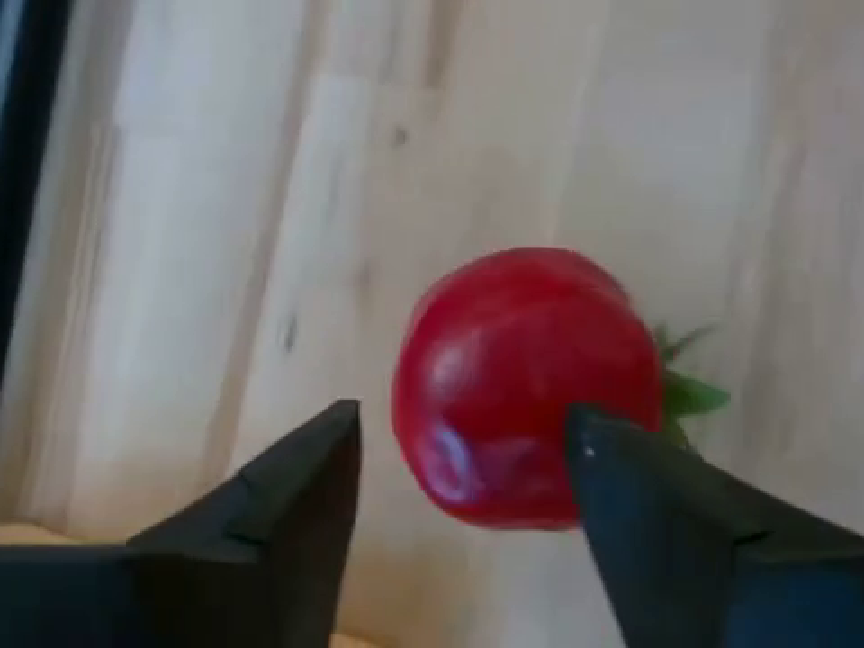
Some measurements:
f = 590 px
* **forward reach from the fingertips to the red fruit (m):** 0.01
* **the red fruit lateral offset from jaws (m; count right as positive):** +0.01
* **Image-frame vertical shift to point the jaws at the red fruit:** up
